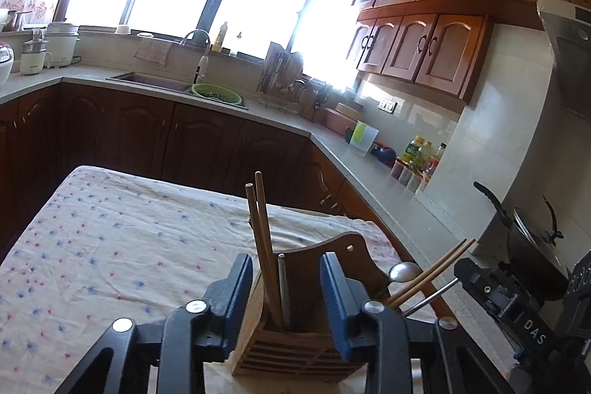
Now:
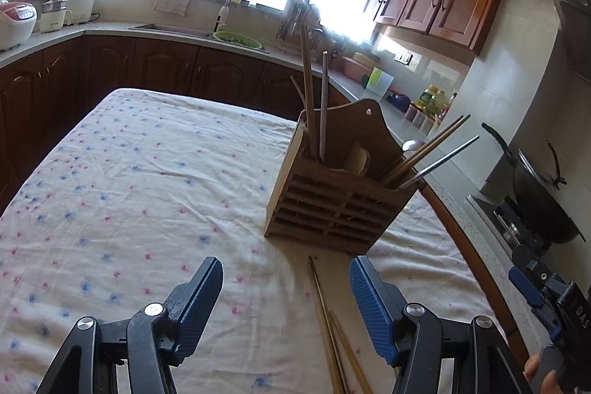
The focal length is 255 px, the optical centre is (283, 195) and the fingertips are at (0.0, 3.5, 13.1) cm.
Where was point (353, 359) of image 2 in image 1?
out of view
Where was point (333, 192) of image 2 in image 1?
[304, 350]
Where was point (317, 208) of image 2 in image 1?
[286, 360]
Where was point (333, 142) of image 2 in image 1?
[301, 292]
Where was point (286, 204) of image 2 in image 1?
[251, 358]
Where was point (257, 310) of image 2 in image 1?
out of view
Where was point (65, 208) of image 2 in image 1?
[26, 337]
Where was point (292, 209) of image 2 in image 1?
[258, 361]
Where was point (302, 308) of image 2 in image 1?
out of view
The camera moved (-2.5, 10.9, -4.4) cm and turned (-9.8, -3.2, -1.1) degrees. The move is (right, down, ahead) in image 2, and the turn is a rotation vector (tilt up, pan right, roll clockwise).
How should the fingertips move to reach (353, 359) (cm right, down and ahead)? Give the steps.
In image 1: out of view, so can't triangulate
Depth by eye ≈ 21.0 cm
Right of the camera ≈ 7.1 cm
Down from the camera ≈ 16.5 cm
From the fingertips = (right, down, depth) - fingertips = (7.1, 16.5, 21.0) - (0.0, 3.5, 13.1) = (7.1, 13.0, 7.9) cm
Between the fingers? no
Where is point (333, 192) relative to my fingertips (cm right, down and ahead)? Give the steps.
In image 1: (304, 350)
Lens distortion: too large to triangulate
Depth by eye ≈ 26.5 cm
Right of the camera = (x - centre x) × depth / focal length = (333 - 283) × 26.5 / 255 = 5.2 cm
Down from the camera = (y - centre y) × depth / focal length = (192 - 195) × 26.5 / 255 = -0.3 cm
From the fingertips = (right, down, depth) - fingertips = (5.2, -0.3, 26.5) - (0.0, 3.5, 13.1) = (5.2, -3.8, 13.4) cm
Between the fingers? no
